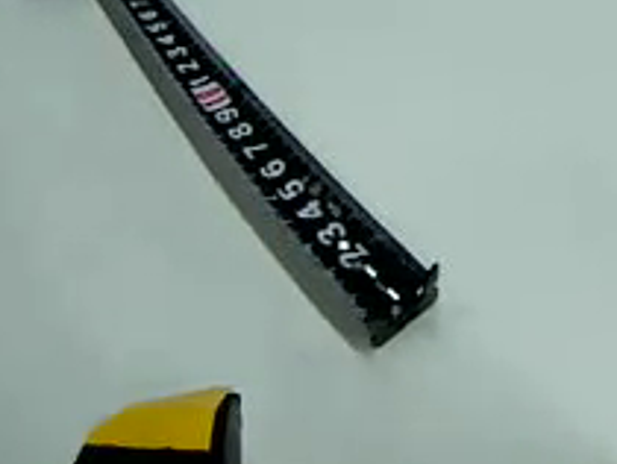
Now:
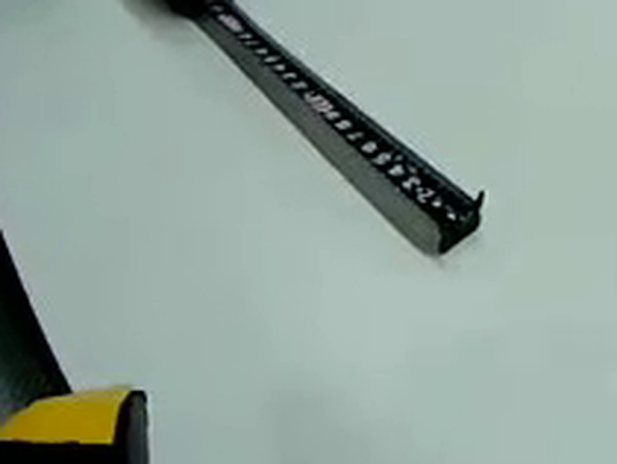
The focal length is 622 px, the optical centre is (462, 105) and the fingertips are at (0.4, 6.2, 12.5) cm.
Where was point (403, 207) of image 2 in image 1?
[322, 279]
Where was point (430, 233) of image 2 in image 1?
[359, 321]
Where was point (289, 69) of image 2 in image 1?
[179, 40]
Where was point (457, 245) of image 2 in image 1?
[397, 334]
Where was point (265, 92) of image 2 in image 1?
[150, 74]
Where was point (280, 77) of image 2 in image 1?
[164, 56]
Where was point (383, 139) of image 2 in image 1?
[296, 157]
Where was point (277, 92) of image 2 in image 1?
[160, 79]
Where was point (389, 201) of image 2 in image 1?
[303, 266]
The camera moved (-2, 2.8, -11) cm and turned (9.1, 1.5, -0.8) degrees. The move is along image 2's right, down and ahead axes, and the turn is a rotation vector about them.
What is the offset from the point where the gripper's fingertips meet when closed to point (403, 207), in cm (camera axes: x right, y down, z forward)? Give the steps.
Match in image 1: (322, 279)
Lens distortion: small
With the camera's turn undone = (322, 279) rotated by (-9.1, -1.5, 0.8) degrees = (292, 391)
Disparity in y = 391 - 207 = 184 px
Pixels from centre = 391 - 105 = 286 px
Depth = (focal length * move down - pixels from centre * move ahead) / disparity = (622 * 2.8 - 286 * (-11)) / 184 = (1741.6 - (-3146)) / 184 = 4887.6 / 184 = 26.6 cm
Right of the camera = (x - centre x) * depth / focal length = (403 - 462) * 26.6 / 622 = -2.5 cm
Down from the camera = (y - centre y) * depth / focal length = (207 - 105) * 26.6 / 622 = 4.4 cm
Offset = (right, down, depth) - fingertips = (-2.5, 4.4, 26.6) - (0.4, 6.2, 12.5) = (-2.9, -1.8, 14.1) cm
Between the fingers? no
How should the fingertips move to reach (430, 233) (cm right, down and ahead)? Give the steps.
Match in image 1: (359, 321)
Lens distortion: large, but it mostly cancels out here
With the camera's turn undone = (359, 321) rotated by (-9.1, -1.5, 0.8) degrees = (330, 439)
Disparity in y = 439 - 233 = 206 px
Pixels from centre = 439 - 105 = 334 px
Depth = (focal length * move down - pixels from centre * move ahead) / disparity = (622 * 2.8 - 334 * (-11)) / 206 = (1741.6 - (-3674)) / 206 = 5415.6 / 206 = 26.3 cm
Right of the camera = (x - centre x) * depth / focal length = (430 - 462) * 26.3 / 622 = -1.4 cm
Down from the camera = (y - centre y) * depth / focal length = (233 - 105) * 26.3 / 622 = 5.4 cm
Offset = (right, down, depth) - fingertips = (-1.4, 5.4, 26.3) - (0.4, 6.2, 12.5) = (-1.8, -0.8, 13.8) cm
Between the fingers? no
